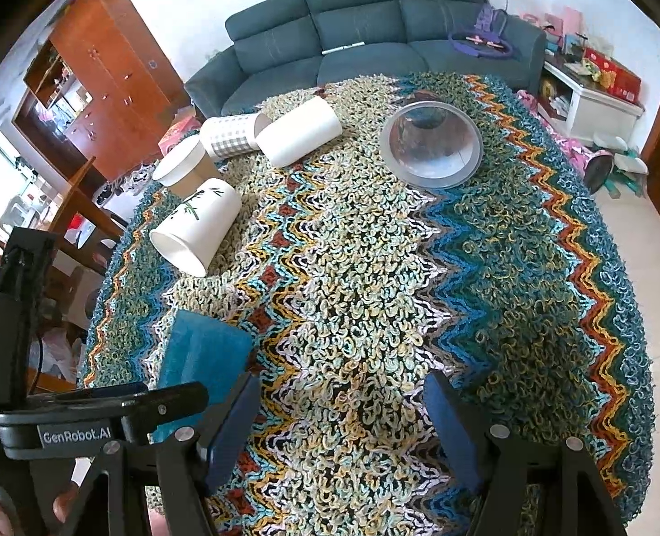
In this image, the depth of pixel (252, 93) is roughly 53.8 in.
In this photo, of pixel (472, 285) and pixel (358, 225), the one closer to the camera is pixel (472, 285).
The depth of pixel (176, 100) is 71.5 in.
From the lens, pixel (229, 177) is about 13.8 in away.
The camera is separated from pixel (202, 110) by 54.6 in.
The camera depth at pixel (464, 139) is 8.8 in.
